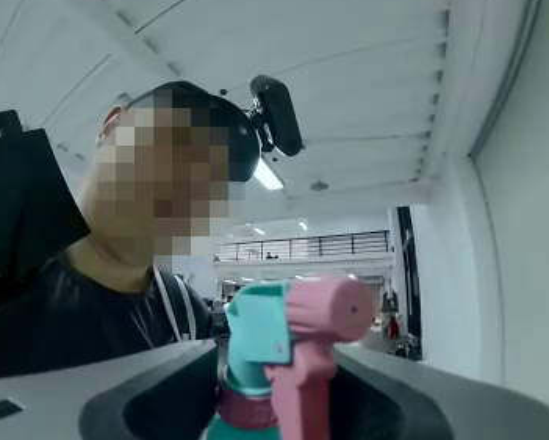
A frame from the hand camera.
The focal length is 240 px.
What's the z-distance of the spot at (276, 74) from the camera, in centimetres? Number only.
Answer:
154
What's the z-distance of the spot at (432, 346) from the camera, in centimetres? Number only.
Answer:
273
What's the z-distance of the spot at (226, 93) from the camera, in centimetres? Number only.
Answer:
170
What's the z-distance of the spot at (394, 147) from the camera, in centimetres? Number only.
Answer:
229
What's the z-distance of the spot at (482, 196) from the camera, in centimetres? Number only.
Answer:
164
What's the z-distance of the spot at (363, 79) from the camera, in centimetres? Number only.
Answer:
154
Measure the spot at (358, 155) to the spot at (226, 93), straight line. (in centimetres) Number only.
Answer:
153
